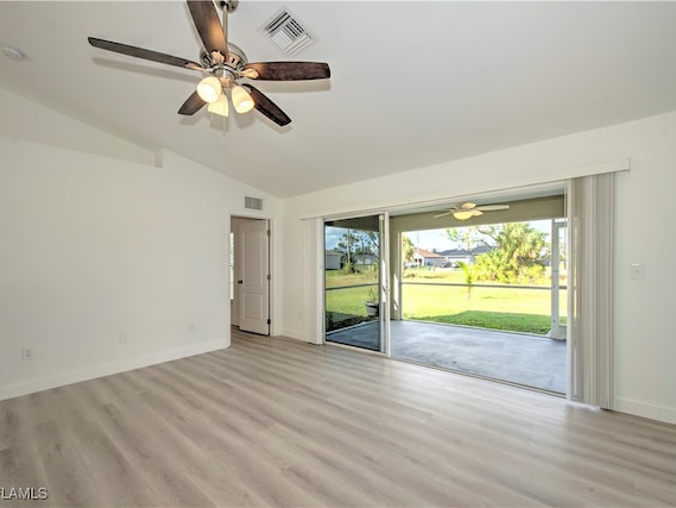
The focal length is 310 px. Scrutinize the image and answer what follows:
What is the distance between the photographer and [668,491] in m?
1.73

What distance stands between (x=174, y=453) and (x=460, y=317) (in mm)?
7146

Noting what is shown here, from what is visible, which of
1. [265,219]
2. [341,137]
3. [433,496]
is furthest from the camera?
[265,219]

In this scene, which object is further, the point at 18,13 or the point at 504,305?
the point at 504,305

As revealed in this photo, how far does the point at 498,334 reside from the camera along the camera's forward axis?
5.85 meters

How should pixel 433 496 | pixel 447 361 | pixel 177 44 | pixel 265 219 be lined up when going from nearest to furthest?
pixel 433 496 → pixel 177 44 → pixel 447 361 → pixel 265 219

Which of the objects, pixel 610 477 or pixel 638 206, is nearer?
pixel 610 477

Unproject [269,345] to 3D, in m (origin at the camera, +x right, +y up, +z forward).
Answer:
(-1.09, -1.46, 5.01)

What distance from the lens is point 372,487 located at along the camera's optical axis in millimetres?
1829

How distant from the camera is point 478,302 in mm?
8709

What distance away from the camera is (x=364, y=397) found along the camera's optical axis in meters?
3.03

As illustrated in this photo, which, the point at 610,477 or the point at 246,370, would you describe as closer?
the point at 610,477

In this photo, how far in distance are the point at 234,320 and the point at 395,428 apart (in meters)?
4.93

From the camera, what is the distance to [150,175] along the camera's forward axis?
423 cm

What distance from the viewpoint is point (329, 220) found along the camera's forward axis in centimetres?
515

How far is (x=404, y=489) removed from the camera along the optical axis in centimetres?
180

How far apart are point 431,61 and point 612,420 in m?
3.21

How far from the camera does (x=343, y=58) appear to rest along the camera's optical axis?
7.77ft

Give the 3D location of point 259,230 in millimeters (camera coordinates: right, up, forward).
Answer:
(-1435, 438, 5783)

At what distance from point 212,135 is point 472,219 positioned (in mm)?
5151

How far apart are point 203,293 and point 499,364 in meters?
4.28

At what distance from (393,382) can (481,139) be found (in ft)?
8.95

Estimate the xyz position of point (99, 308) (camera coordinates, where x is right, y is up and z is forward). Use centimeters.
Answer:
(-284, -65, 379)
